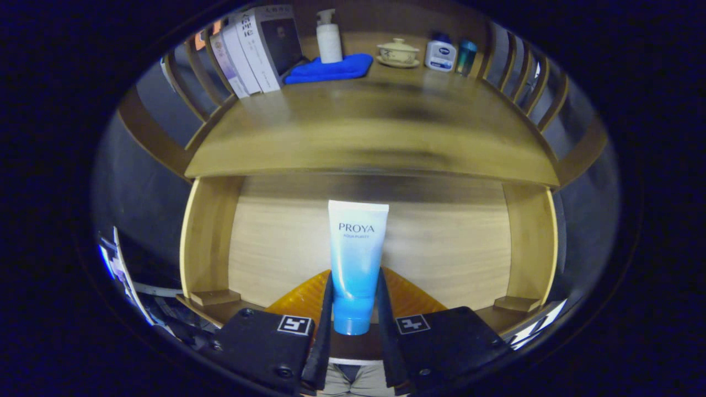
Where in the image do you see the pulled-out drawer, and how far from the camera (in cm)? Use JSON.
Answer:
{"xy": [441, 248], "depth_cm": 22.1}

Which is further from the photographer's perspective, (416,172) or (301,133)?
(301,133)

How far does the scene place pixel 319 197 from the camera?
26.3 centimetres

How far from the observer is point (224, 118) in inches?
7.73

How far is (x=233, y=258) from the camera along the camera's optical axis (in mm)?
228

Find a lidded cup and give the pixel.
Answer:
(397, 52)

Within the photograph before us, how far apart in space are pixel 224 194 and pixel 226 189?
1.1cm

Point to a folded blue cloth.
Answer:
[331, 69]

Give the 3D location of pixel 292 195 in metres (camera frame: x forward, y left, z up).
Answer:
(0.267, 0.104, 0.010)

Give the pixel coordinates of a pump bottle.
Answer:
(328, 39)

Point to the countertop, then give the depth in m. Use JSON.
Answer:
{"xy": [375, 138], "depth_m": 0.151}

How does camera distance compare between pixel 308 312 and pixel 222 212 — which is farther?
pixel 222 212

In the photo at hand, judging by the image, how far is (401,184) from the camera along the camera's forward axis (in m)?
0.262

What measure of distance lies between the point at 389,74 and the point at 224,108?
29.4 centimetres

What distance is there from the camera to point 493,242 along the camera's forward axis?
215 mm

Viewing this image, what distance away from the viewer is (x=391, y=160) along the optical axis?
14.0cm

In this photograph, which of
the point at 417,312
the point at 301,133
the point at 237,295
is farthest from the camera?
the point at 237,295

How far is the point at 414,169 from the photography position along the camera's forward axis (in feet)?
0.445

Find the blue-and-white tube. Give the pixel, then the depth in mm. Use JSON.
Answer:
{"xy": [356, 264], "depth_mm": 113}

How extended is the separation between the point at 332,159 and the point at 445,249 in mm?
202

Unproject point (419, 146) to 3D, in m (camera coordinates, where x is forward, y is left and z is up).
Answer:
(0.146, -0.055, 0.056)

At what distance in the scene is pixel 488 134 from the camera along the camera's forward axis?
154mm
